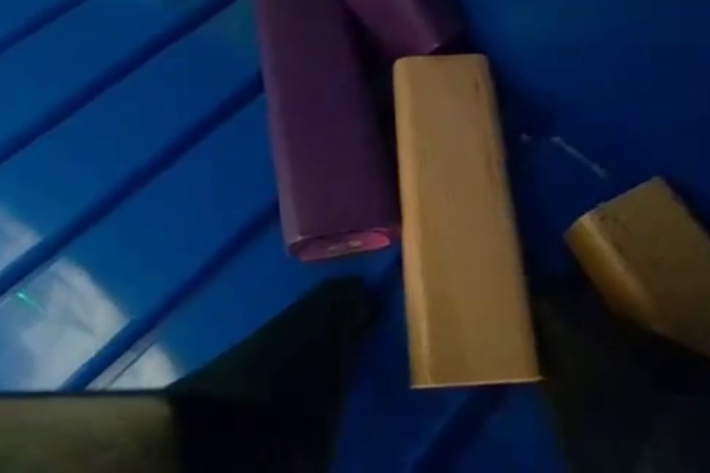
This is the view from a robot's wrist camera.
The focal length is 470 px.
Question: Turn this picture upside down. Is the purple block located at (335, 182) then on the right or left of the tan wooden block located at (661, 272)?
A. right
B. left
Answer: A

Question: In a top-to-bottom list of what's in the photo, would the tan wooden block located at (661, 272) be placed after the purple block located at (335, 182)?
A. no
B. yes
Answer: B

